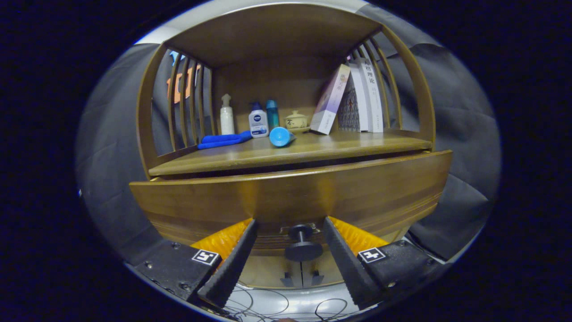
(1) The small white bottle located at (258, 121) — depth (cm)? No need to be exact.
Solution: 44 centimetres.
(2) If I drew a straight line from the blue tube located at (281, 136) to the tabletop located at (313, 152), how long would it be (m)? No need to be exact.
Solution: 0.07 metres.
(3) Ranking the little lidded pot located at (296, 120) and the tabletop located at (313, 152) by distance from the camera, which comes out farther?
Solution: The little lidded pot.
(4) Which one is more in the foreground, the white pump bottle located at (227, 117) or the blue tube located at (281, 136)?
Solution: The blue tube.
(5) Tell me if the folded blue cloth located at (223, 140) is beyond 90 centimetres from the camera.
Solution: No.
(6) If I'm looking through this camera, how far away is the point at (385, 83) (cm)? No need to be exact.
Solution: 25 centimetres.
